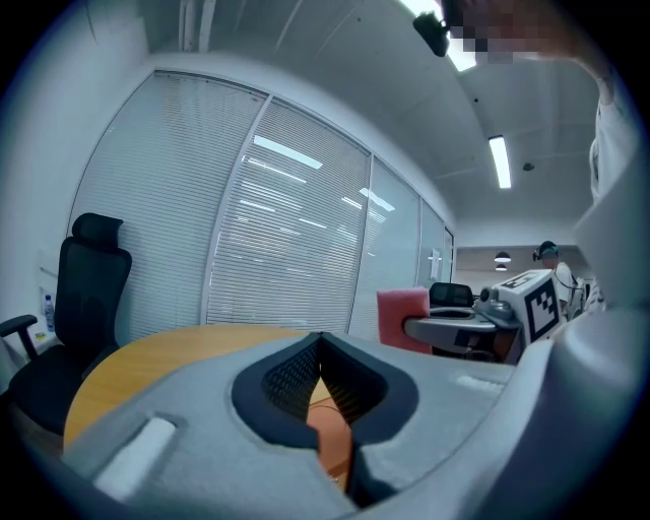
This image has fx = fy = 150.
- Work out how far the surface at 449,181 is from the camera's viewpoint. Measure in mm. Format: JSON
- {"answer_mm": 2632}
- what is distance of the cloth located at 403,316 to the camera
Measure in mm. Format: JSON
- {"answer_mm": 165}
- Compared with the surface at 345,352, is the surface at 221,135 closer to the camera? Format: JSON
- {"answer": false}
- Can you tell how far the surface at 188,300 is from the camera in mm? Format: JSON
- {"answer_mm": 708}
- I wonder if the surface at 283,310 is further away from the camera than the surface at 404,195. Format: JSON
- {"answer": false}
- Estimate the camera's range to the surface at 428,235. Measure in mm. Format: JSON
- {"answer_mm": 2241}
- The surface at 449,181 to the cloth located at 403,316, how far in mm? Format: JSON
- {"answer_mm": 4039}
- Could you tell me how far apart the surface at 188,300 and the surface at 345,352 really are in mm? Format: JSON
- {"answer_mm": 1046}
